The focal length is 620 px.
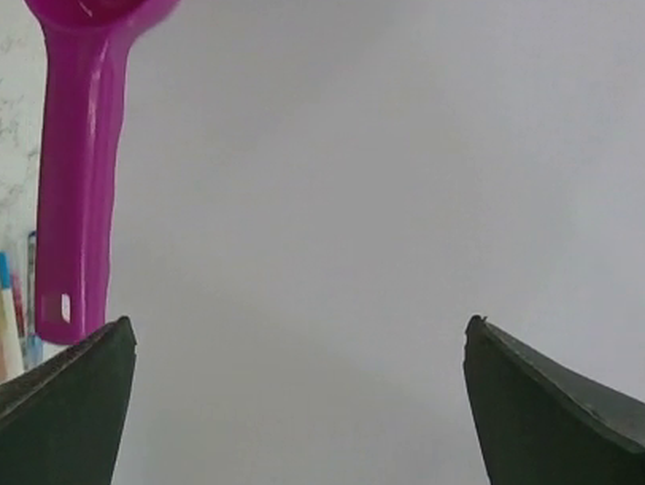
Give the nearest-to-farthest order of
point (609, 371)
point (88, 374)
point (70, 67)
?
1. point (88, 374)
2. point (70, 67)
3. point (609, 371)

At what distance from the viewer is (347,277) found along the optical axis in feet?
2.101

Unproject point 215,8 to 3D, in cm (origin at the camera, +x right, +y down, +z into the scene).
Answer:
(-11.3, -24.4, 65.2)

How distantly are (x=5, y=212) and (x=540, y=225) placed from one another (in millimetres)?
498

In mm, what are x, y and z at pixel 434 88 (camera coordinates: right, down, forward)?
(113, -155, 633)

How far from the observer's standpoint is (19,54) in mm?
566

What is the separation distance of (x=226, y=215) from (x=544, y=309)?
1.106 ft

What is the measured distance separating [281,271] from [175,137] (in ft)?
0.593

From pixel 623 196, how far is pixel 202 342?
1.480 feet

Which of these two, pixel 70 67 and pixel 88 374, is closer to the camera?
pixel 88 374

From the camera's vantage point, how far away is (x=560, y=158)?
623mm

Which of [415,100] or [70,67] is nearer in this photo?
[70,67]

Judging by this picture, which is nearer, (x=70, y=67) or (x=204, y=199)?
(x=70, y=67)

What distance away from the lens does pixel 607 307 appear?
0.621m

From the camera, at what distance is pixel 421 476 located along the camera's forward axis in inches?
24.97

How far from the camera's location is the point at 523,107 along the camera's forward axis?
2.052 feet

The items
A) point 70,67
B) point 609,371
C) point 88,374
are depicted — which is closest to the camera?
point 88,374

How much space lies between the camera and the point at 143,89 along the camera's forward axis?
65.8 cm

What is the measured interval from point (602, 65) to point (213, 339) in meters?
0.479

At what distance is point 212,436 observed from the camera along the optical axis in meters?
0.651

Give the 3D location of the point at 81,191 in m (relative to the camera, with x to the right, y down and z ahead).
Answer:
(-0.084, -0.018, 0.214)

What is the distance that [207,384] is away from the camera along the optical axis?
2.139ft

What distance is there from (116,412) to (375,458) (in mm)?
544
